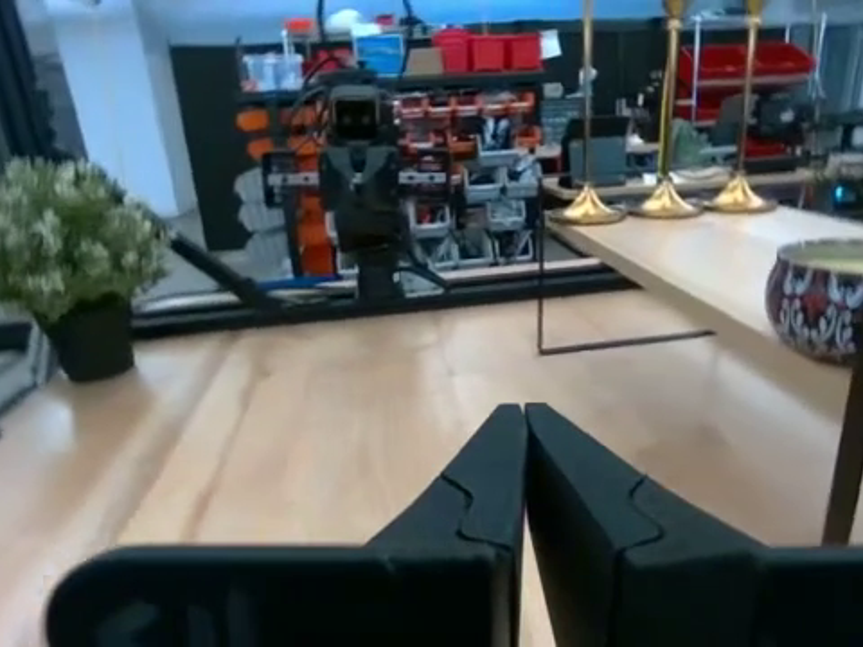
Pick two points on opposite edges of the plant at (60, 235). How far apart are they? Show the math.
Actual size ~ 15.2 cm
Endpoints: (60, 162), (60, 317)
Size in pixels = 317 - 162 = 155 px
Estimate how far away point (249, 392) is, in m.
0.57
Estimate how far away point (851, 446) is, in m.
0.20
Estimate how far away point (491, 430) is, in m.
0.09
